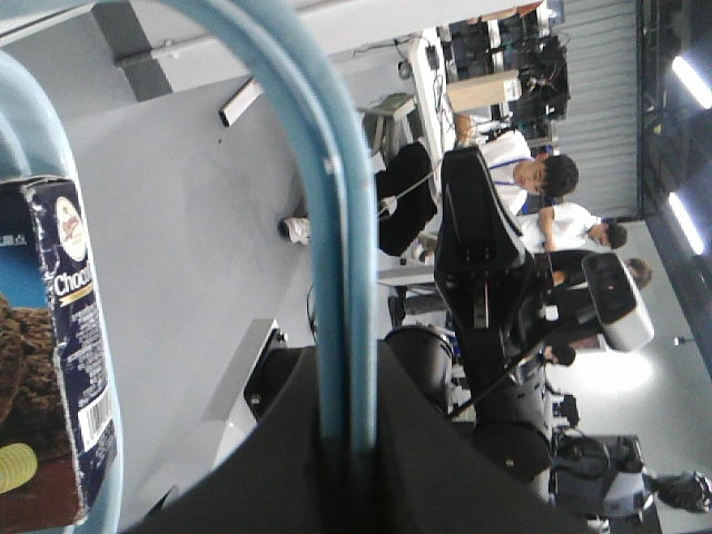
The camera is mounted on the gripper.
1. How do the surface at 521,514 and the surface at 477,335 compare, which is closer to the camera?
Out of the surface at 521,514 and the surface at 477,335, closest to the camera is the surface at 521,514.
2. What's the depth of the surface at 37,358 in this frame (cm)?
The range from the camera to the surface at 37,358 is 21.0 centimeters.
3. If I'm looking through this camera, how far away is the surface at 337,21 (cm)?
The surface at 337,21 appears at a camera distance of 148.6 centimeters.
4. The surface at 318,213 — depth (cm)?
From the lens, the surface at 318,213 is about 8.3 centimeters away.
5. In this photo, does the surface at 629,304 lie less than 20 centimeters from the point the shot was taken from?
no
